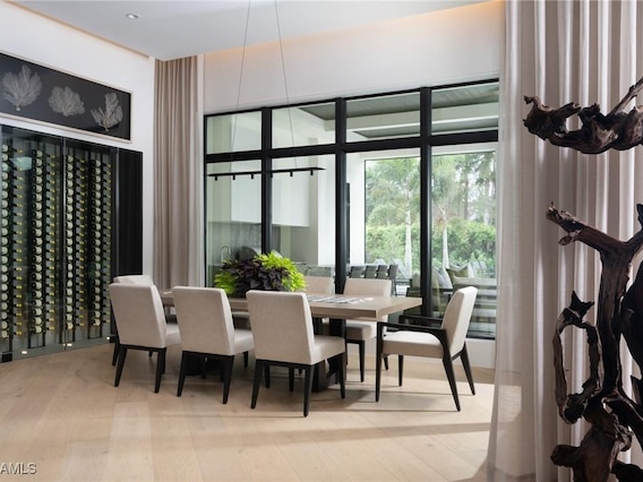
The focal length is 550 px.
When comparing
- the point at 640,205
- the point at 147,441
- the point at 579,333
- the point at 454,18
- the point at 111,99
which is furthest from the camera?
the point at 111,99

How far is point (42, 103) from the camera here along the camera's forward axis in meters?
5.58

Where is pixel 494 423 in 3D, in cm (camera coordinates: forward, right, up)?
(253, 79, -84)

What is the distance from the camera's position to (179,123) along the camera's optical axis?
6.91 m

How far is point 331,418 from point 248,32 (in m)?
4.05

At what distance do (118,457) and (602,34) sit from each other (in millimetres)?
3026

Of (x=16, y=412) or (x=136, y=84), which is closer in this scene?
(x=16, y=412)

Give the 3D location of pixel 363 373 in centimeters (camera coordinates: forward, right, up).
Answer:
(466, 36, -112)

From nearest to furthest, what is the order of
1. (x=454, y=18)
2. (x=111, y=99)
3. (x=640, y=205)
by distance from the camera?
(x=640, y=205) < (x=454, y=18) < (x=111, y=99)

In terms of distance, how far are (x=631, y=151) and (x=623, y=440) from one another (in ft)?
3.49

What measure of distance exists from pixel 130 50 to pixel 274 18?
85.7 inches

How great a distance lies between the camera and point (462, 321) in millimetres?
3936

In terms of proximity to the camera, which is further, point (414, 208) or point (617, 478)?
point (414, 208)

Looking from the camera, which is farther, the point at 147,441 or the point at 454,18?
the point at 454,18

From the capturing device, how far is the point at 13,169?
529 cm

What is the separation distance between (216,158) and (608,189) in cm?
534

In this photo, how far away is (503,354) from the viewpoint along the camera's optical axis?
97.1 inches

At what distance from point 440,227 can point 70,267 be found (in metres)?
3.90

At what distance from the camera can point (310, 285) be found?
5.38 metres

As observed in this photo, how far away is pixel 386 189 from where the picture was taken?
5.90 meters

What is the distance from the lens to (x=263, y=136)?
6.54m

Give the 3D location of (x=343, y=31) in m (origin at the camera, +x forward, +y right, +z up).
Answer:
(5.87, 0.23, 2.23)

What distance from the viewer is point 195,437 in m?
3.22
